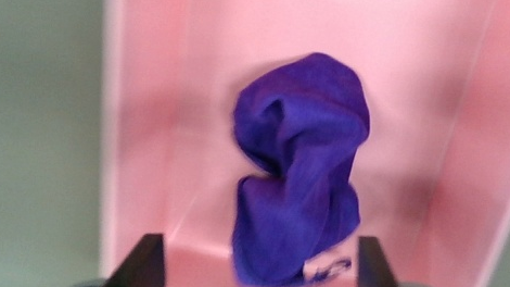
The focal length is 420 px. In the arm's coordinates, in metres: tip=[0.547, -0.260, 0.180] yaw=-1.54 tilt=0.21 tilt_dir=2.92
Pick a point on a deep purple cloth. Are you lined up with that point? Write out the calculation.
Deep purple cloth: pixel (303, 114)
Spot straight below the gripper: (284, 126)
Gap right in the picture: about 0.013 m
Gap up in the picture: about 0.011 m
Picture right, in the arm's axes = (cos(yaw), sin(yaw)) = (cos(-1.54), sin(-1.54)) = (0.031, -1.000)
Picture up, in the arm's axes = (-sin(yaw), cos(yaw)) = (1.000, 0.031)
Move = gap right * picture right + gap up * picture up = 0.013 * (0.031, -1.000) + 0.011 * (1.000, 0.031) = (0.011, -0.013) m
New position = tip + move = (0.547, -0.260) + (0.011, -0.013) = (0.558, -0.273) m
Distance to move = sqrt(0.011^2 + (-0.013)^2) = 0.017 m
Lined up (within 0.02 m)? 0.017 < 0.02, so yes
